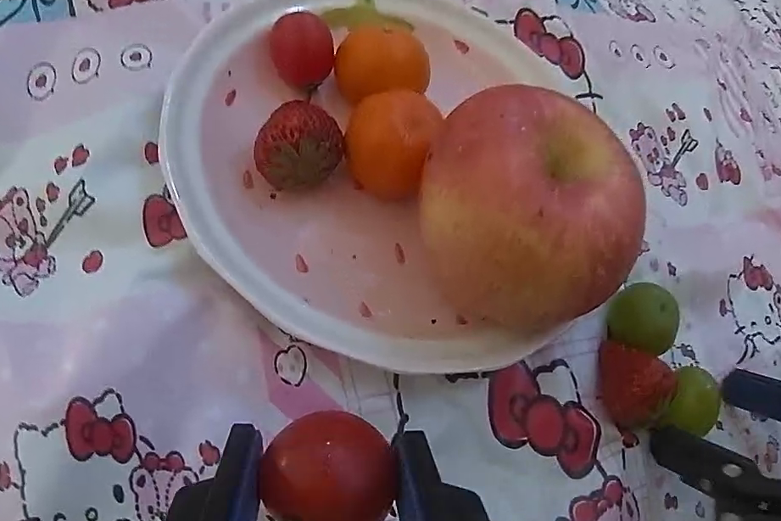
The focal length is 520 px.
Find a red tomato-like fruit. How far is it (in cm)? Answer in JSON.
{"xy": [329, 469], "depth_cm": 10.9}
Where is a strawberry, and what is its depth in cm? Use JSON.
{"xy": [301, 148], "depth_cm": 18.6}
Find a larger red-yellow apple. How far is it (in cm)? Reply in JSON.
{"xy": [532, 193], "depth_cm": 13.8}
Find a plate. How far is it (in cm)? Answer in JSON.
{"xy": [329, 262], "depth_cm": 20.2}
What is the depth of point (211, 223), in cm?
17.6
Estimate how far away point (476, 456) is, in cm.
17.9
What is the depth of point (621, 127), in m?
0.25
